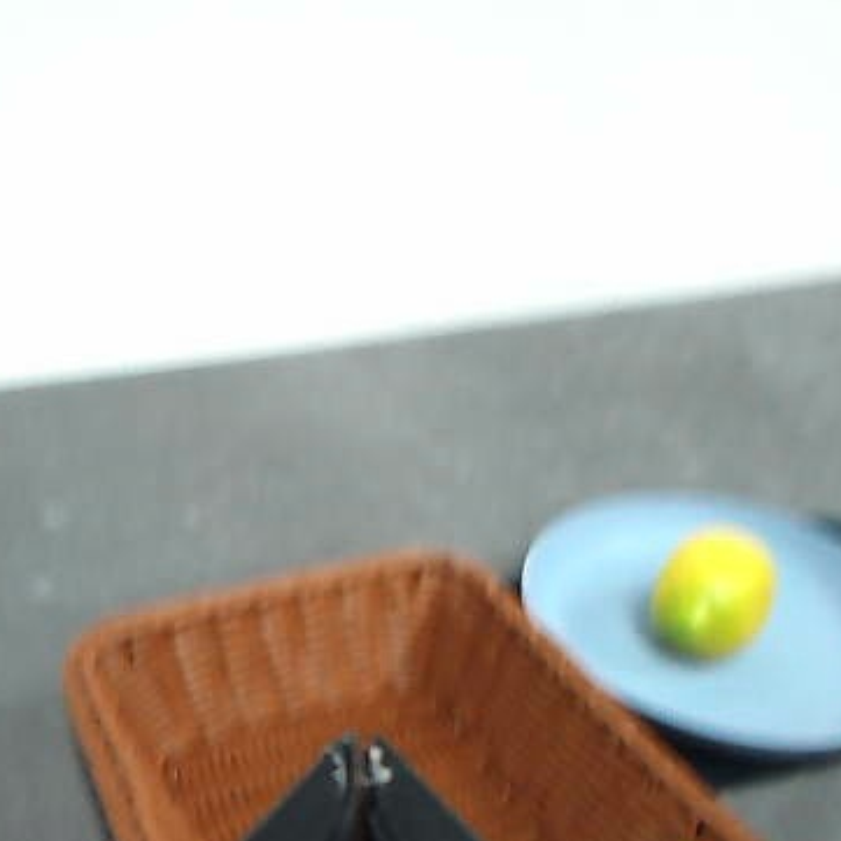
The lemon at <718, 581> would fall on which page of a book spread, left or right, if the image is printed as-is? Right.
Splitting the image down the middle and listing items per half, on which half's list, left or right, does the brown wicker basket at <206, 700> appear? Left.
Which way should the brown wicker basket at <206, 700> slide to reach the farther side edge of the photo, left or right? Right.
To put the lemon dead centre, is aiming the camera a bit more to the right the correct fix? Yes.
